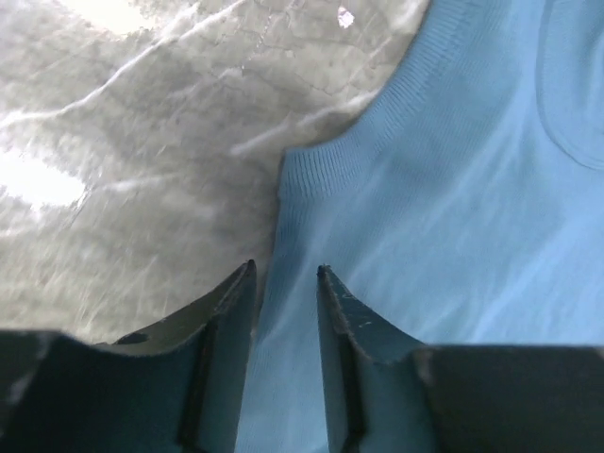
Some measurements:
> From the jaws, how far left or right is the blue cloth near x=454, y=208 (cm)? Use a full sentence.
I need to move sideways to line up with the blue cloth near x=454, y=208, and the move is 8 cm to the right.
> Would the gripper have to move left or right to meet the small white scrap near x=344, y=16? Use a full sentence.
Relative to my fingers, the small white scrap near x=344, y=16 is on my right.
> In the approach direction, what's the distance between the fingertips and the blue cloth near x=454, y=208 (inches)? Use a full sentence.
Along the tool axis, the blue cloth near x=454, y=208 sits beyond the tool tip by 2 in.
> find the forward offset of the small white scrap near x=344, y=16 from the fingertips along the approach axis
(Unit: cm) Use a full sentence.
Measured along the approach axis, the fingertips are short of the small white scrap near x=344, y=16 by 7 cm.
